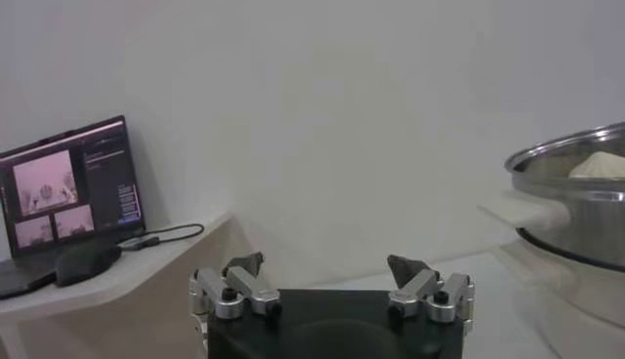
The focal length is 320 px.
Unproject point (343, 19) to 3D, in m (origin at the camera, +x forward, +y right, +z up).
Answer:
(0.607, 0.055, 0.307)

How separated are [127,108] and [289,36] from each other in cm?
39.2

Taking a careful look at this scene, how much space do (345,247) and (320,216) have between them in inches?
3.23

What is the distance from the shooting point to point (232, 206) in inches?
27.15

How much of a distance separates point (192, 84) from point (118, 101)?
18.3cm

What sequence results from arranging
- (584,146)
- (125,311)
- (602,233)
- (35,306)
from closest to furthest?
1. (602,233)
2. (35,306)
3. (584,146)
4. (125,311)

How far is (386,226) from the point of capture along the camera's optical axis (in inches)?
25.46

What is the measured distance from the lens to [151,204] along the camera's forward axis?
0.720 m

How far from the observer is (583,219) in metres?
0.258

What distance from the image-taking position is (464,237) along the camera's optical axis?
0.626m

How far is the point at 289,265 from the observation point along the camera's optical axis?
68.7cm

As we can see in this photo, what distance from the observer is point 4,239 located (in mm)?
788

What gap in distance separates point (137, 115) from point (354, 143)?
0.479 m

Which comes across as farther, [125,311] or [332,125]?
[125,311]

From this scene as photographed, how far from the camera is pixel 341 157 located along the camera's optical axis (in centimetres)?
64.3

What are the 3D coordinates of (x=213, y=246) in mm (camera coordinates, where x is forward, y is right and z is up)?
(708, -223, -144)

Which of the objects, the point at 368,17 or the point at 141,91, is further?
the point at 141,91

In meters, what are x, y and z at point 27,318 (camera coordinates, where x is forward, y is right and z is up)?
(0.374, -0.336, -0.161)

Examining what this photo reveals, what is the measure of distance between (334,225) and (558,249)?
1.360ft

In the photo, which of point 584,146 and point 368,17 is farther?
point 368,17

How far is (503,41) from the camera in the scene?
565 mm

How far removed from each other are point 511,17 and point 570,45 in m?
0.110

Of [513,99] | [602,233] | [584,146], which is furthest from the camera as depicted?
[513,99]
